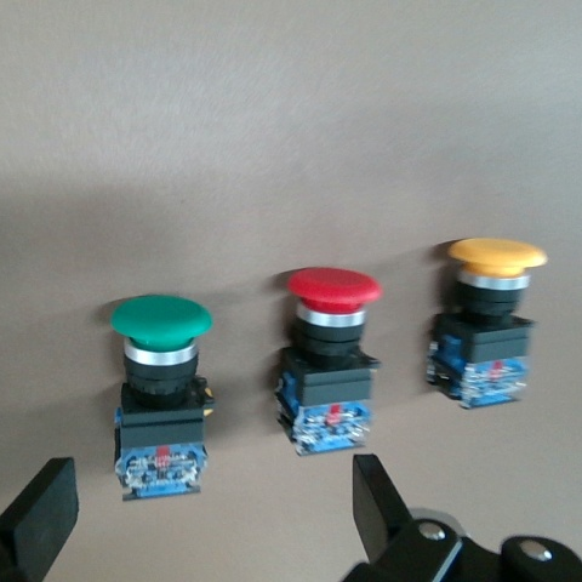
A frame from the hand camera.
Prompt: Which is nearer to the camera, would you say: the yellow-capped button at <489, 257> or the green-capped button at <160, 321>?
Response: The green-capped button.

